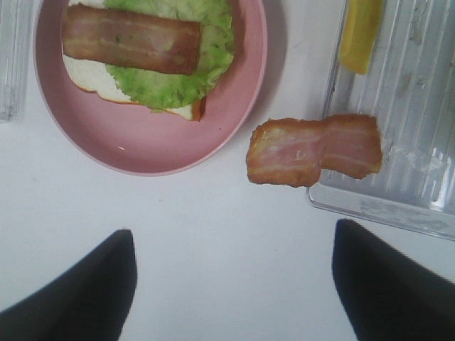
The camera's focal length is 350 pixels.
- Hit the bacon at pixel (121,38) from its left side, as seen in the image: would it move toward the picture's middle?
= yes
- Which edge of the photo, left or right, is the bacon farther from?
= right
- To hide the part of the plate at pixel (133,140), which half of the photo should you cover, the right or left?
= left
- Is a rightward sweep from the image centre the one that risks meeting the plate at pixel (133,140)?
= no
